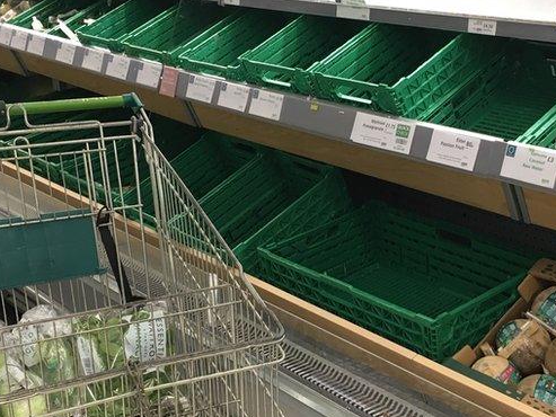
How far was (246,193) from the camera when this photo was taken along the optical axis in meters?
2.87

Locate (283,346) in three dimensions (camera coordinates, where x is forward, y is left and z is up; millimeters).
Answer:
(2266, -15, -369)

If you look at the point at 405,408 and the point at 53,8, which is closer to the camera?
the point at 405,408

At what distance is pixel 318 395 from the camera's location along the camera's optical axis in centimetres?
204

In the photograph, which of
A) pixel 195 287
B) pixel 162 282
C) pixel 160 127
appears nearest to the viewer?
pixel 195 287

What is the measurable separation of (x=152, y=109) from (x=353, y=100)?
1233 mm

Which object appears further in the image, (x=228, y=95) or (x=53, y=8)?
(x=53, y=8)

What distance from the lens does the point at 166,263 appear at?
81.2 inches

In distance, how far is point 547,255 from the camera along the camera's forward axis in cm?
239

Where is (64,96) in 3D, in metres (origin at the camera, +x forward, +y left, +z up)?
(4.14, 1.01, 0.53)

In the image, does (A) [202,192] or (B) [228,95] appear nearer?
(B) [228,95]

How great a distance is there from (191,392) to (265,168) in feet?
4.31

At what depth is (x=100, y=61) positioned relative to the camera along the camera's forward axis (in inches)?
114

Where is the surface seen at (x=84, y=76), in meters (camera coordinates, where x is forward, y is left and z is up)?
(3.39, 0.76, 0.52)

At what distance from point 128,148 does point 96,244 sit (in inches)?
60.7

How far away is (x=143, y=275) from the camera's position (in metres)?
2.62

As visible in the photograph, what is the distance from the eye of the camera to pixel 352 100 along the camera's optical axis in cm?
202

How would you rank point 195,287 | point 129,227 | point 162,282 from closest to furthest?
point 195,287 < point 162,282 < point 129,227

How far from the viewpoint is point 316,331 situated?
2.23 metres

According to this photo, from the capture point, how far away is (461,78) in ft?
6.70

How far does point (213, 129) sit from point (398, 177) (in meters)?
0.80

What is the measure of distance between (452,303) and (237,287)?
3.37ft

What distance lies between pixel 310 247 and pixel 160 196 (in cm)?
69
